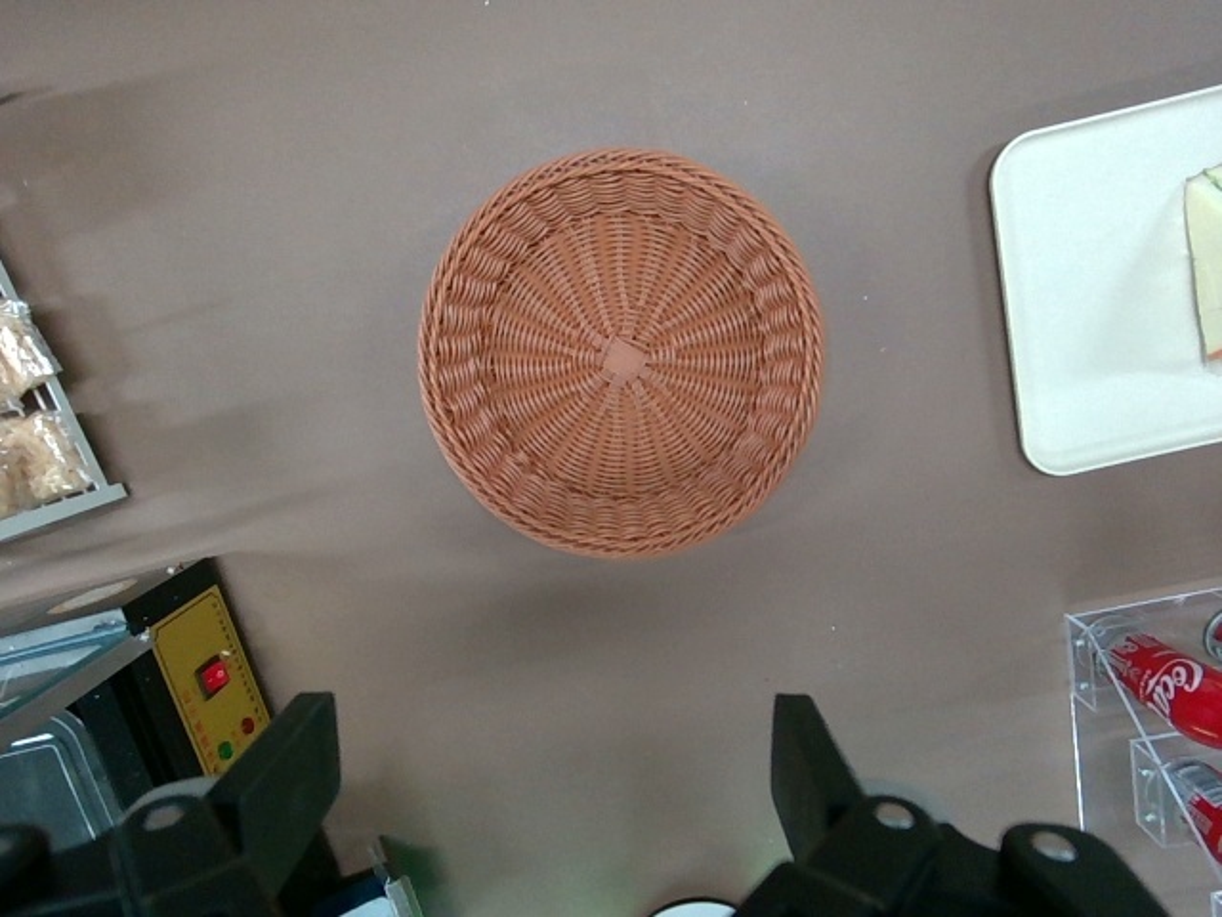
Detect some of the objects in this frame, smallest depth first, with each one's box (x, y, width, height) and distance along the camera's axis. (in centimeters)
red soda bottle: [1090, 617, 132, 132]; 52.3 cm
plastic wrapped bread: [0, 300, 59, 103]; 55.9 cm
round wicker basket: [420, 149, 403, 407]; 56.9 cm
plastic wrapped bread: [0, 428, 31, 92]; 57.6 cm
plastic wrapped bread: [0, 413, 94, 91]; 57.8 cm
white rectangular tray: [991, 86, 231, 390]; 58.0 cm
gray rack: [0, 264, 128, 279]; 58.0 cm
clear acrylic rack: [1065, 588, 157, 329]; 64.6 cm

